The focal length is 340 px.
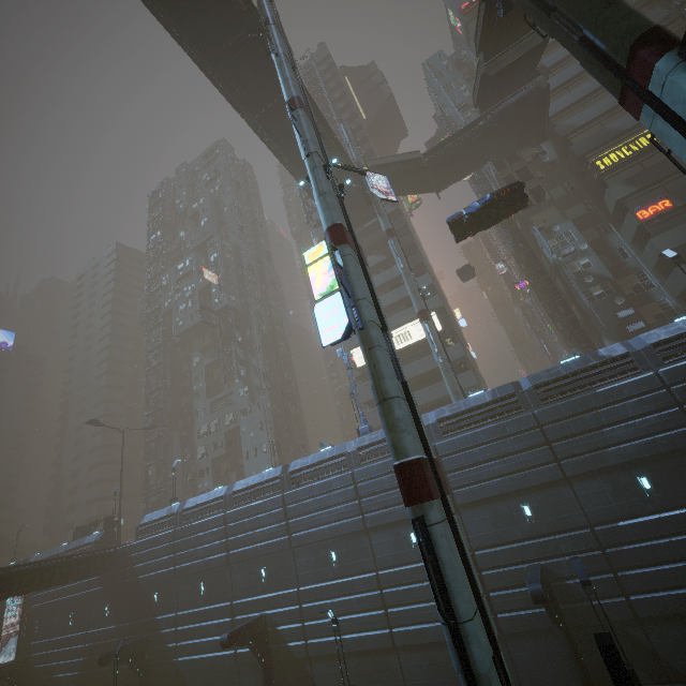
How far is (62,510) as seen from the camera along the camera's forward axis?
62.8 metres

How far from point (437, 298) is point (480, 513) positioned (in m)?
22.7

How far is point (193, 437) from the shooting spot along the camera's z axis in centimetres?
5209

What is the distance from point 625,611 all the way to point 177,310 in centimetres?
6248

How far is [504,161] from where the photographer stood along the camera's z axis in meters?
37.2

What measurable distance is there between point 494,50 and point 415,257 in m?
18.7

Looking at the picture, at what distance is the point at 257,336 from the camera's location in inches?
2121

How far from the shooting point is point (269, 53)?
868 inches

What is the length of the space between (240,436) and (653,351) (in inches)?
1910

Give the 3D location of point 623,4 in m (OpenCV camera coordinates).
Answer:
(8.47, -10.22, 10.37)

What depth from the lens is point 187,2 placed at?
74.4ft

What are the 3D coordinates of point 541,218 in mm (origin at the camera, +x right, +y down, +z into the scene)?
(19420, -12196, 33500)

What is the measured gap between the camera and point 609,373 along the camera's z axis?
60.9ft

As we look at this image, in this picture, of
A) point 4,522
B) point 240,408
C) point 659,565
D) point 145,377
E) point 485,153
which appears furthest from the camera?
point 4,522

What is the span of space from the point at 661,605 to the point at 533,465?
22.9ft

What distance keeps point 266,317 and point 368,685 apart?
164ft

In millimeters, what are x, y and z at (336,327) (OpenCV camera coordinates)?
(-259, -577, 12734)

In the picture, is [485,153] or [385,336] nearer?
[385,336]

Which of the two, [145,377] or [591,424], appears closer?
[591,424]

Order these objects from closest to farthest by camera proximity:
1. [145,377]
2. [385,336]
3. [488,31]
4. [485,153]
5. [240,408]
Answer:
[385,336] < [488,31] < [485,153] < [240,408] < [145,377]

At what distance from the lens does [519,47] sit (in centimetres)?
2478

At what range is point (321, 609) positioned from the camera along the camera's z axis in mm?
21781

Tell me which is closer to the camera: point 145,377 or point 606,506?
point 606,506
